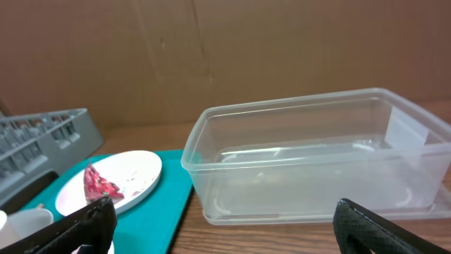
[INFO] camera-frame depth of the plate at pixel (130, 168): 47.2 centimeters
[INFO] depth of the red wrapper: 40.0 centimeters
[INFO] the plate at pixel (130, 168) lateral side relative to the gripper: left
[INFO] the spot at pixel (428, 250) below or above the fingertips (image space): below
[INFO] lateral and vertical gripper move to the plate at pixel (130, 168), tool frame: 19.4 centimeters to the left / 20.5 centimeters down
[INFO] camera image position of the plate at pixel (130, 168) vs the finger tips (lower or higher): higher
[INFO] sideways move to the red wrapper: 21.7 centimeters to the left
